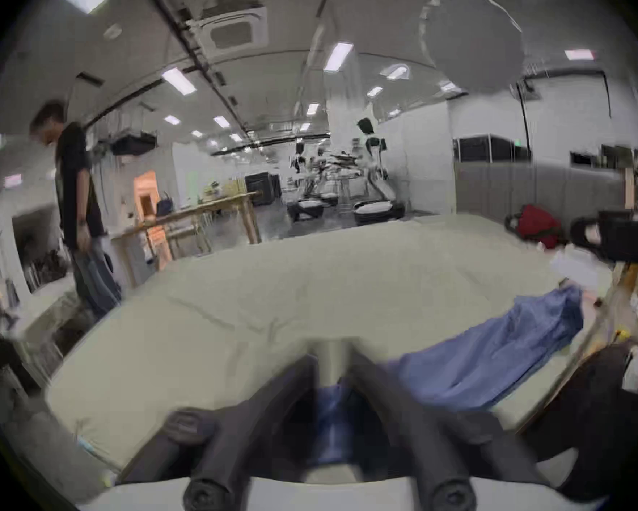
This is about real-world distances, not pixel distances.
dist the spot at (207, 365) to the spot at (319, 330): 25.1 cm
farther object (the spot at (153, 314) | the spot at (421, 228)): The spot at (421, 228)
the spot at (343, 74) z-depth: 466.3 cm
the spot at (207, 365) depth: 34.6 cm
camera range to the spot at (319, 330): 42.4 cm
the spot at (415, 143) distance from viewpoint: 273.6 cm
